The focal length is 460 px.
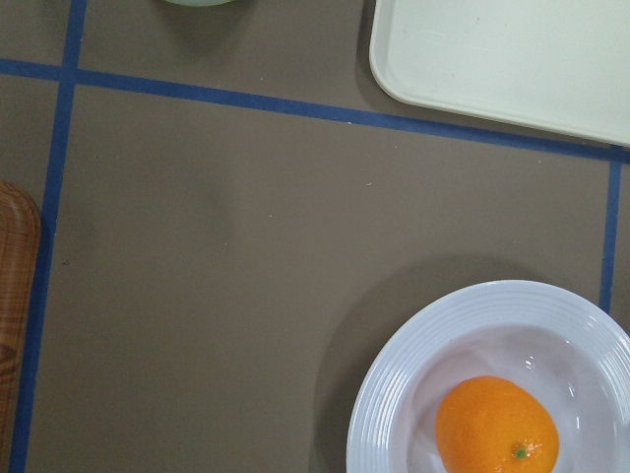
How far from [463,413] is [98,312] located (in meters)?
0.247

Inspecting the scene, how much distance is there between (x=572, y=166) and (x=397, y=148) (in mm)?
137

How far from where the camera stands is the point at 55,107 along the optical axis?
0.991 feet

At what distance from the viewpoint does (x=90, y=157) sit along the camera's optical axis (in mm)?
304

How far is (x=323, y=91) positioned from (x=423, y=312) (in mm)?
168

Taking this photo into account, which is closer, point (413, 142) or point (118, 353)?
point (118, 353)

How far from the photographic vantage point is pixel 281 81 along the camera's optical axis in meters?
0.321

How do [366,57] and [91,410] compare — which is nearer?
[91,410]

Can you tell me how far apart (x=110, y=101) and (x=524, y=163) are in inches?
11.72

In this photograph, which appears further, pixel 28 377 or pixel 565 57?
pixel 565 57

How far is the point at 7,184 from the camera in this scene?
291mm

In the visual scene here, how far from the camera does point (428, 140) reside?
333 millimetres

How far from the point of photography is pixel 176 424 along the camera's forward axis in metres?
0.306

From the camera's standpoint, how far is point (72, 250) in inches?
11.84

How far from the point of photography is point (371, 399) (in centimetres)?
28.7

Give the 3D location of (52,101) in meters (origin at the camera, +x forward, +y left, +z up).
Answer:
(0.302, 0.174, 0.090)

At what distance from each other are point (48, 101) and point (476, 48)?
0.988 feet

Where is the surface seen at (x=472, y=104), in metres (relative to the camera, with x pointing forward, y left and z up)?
(0.333, -0.114, 0.097)

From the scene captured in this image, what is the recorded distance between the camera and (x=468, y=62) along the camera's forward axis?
1.097ft

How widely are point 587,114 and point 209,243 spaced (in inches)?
11.68

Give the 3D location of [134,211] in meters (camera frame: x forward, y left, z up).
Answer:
(0.306, 0.121, 0.018)
